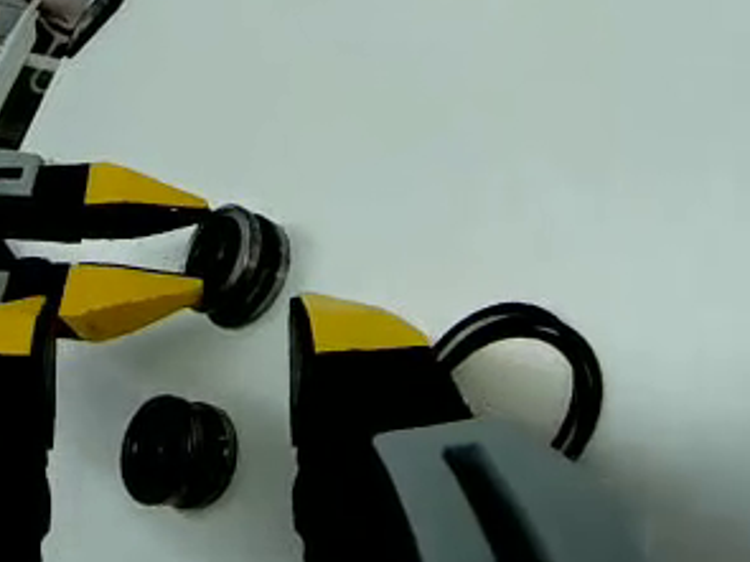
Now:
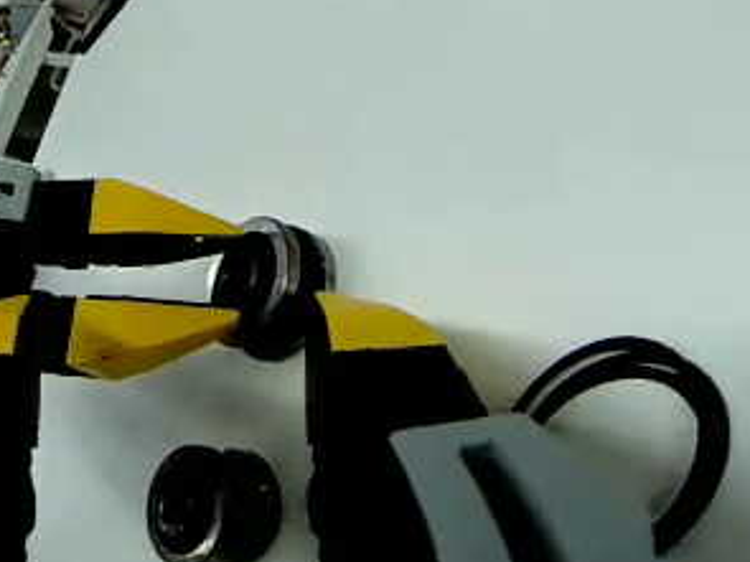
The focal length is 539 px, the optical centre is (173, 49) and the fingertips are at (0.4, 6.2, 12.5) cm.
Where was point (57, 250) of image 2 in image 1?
[55, 222]
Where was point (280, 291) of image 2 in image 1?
[242, 266]
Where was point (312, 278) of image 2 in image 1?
[270, 258]
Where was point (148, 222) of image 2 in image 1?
[135, 196]
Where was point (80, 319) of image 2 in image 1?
[71, 283]
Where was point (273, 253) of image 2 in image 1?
[239, 234]
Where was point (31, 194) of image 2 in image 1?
[37, 176]
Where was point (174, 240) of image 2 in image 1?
[154, 210]
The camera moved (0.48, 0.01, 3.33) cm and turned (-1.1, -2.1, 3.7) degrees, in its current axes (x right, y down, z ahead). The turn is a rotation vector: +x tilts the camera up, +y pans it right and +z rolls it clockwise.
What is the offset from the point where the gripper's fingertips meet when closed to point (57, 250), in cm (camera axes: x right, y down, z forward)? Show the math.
In image 1: (55, 222)
Lens distortion: noticeable, but triangulation still works here
Corrected for the turn = (55, 222) rotated by (1.1, 2.1, -3.7) degrees = (87, 216)
Parallax in y = 216 − 250 = -34 px
Pixels from centre = 216 − 49 = 167 px
Depth = (focal length × move down − pixels from centre × move ahead) ÷ parallax = (539 × 0.01 − 167 × 3.33) ÷ (-34) = (5.39 − 556.11) ÷ (-34) = -550.72 ÷ (-34) = 16.2 cm
Right of the camera ≈ -3.7 cm
Down from the camera ≈ 6.5 cm
Offset = (right, down, depth) − fingertips = (-3.7, 6.5, 16.2) − (0.4, 6.2, 12.5) = (-4.1, 0.3, 3.7) cm
If I closed now, would that point be between the fingertips? no
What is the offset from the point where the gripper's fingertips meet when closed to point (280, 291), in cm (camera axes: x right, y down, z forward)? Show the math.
In image 1: (242, 266)
Lens distortion: too large to triangulate
Depth ≈ 13.2 cm
Right of the camera ≈ 2.9 cm
Down from the camera ≈ 6.5 cm
Offset = (right, down, depth) − fingertips = (2.9, 6.5, 13.2) − (0.4, 6.2, 12.5) = (2.5, 0.3, 0.7) cm
If I closed now, would that point be between the fingertips? maybe
